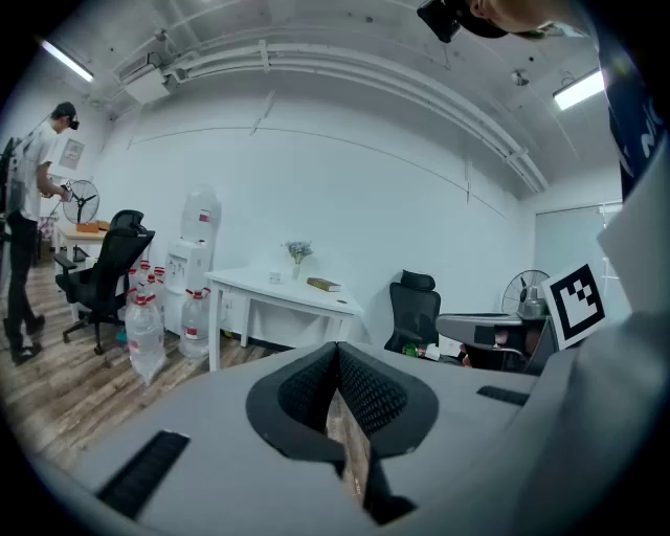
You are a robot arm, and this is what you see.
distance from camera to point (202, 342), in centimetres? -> about 101.4 centimetres
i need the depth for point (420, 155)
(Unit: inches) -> about 56.9 inches
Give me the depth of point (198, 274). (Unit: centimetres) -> about 117.1 centimetres
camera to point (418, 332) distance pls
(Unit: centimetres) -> about 122.2 centimetres
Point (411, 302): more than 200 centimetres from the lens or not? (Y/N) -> N
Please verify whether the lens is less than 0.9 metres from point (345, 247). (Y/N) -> N
